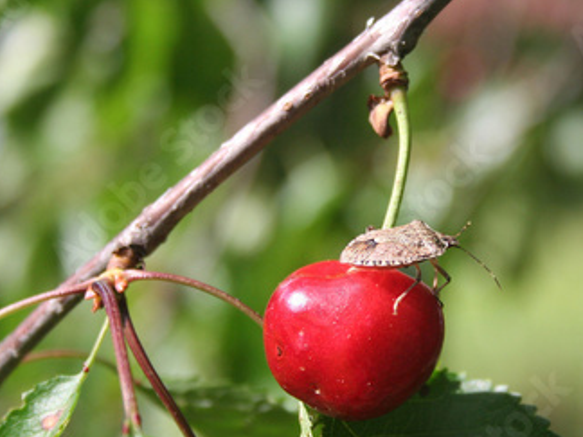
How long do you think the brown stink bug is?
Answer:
1.7 centimetres.
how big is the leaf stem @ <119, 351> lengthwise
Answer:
1.8 centimetres.
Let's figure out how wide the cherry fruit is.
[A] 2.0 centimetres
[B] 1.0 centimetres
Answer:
A
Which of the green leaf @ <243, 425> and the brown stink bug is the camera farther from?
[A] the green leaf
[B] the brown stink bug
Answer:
A
